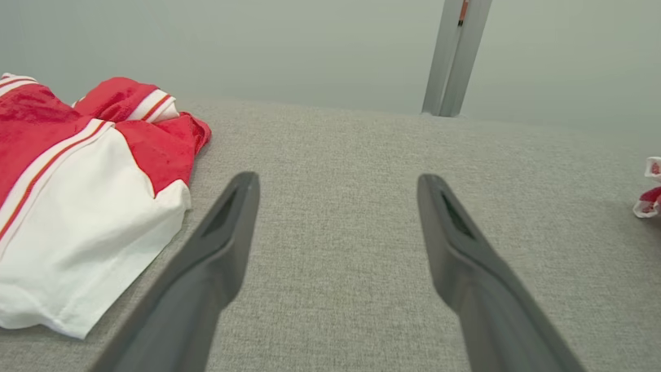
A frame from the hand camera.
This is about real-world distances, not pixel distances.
[request] Work out how far the spot at pixel 493,15 is from the spot at pixel 66,288.
[reply] 28.4 inches.
[request] How far is the spot at pixel 439,355 from me, looking through this camera?
[reply] 8.3 inches.
[request] How much is the distance from the spot at pixel 521,5 to the spot at pixel 439,355?
[reply] 26.0 inches.
[request] What depth would a depth sensor at the camera report for the spot at pixel 521,5?
[reply] 26.1 inches.
[request] Not the pixel distance, the real one: how far is the spot at pixel 313,274 from the spot at pixel 18,283?
[reply] 6.1 inches.
[request] Report the depth value at the spot at pixel 313,274.
[reply] 9.7 inches.
